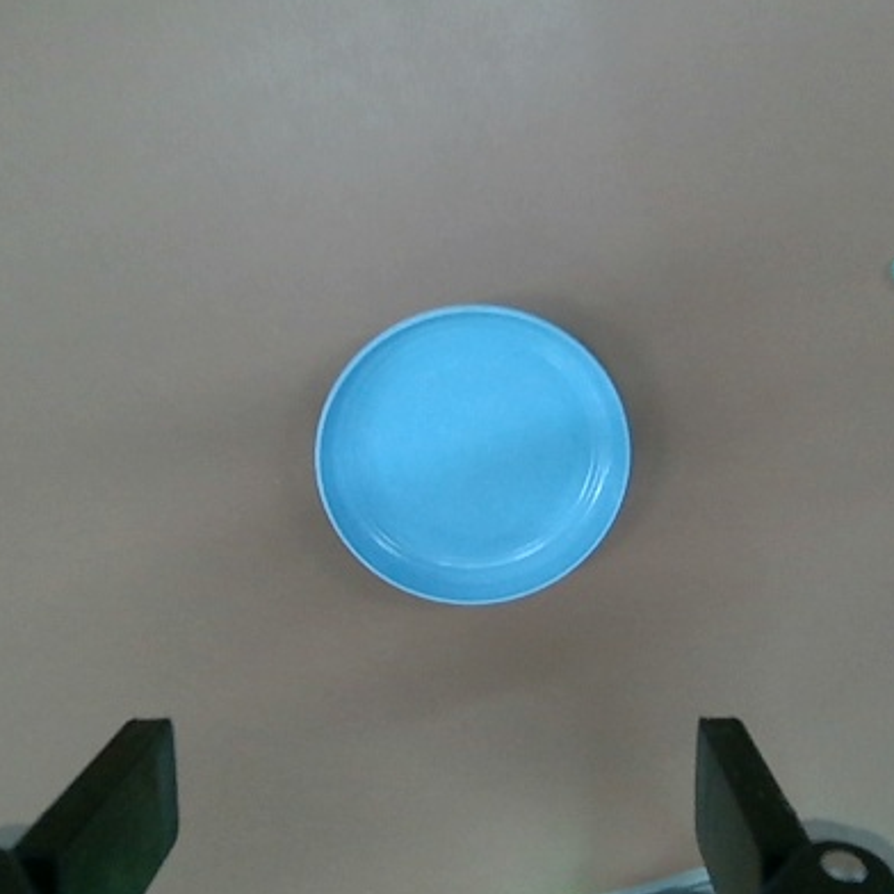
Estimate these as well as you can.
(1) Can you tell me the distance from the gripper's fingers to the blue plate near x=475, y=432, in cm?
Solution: about 41.0 centimetres
